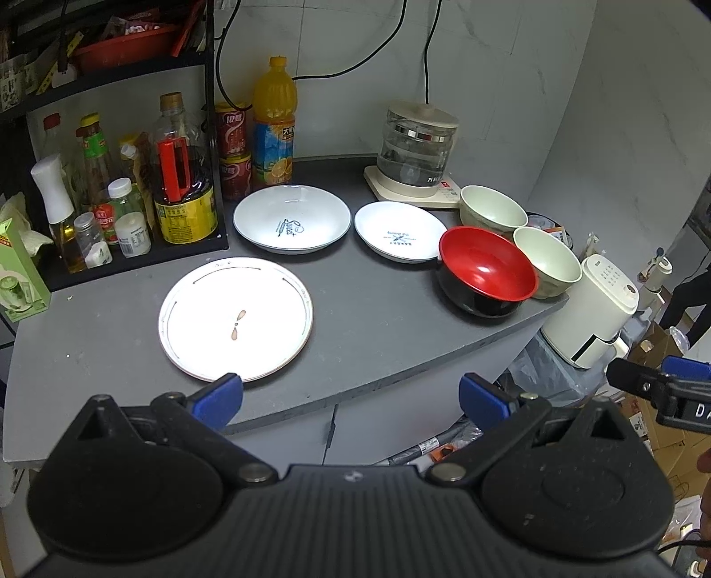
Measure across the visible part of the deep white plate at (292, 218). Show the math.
Actual span: about 20.5 cm
Opposite edges: (233, 210), (350, 228)
Span in pixels = sqrt((350 - 233)^2 + (228 - 210)^2) = 118 px
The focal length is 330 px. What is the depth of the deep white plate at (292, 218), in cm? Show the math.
Distance = focal length * actual span / span in pixels = 330 * 20.5 / 118 = 57.3 cm
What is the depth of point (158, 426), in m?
0.078
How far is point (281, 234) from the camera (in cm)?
55.7
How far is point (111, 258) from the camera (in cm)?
44.8
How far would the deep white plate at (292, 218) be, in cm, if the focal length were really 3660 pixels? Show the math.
Distance = focal length * actual span / span in pixels = 3660 * 20.5 / 118 = 635.8 cm
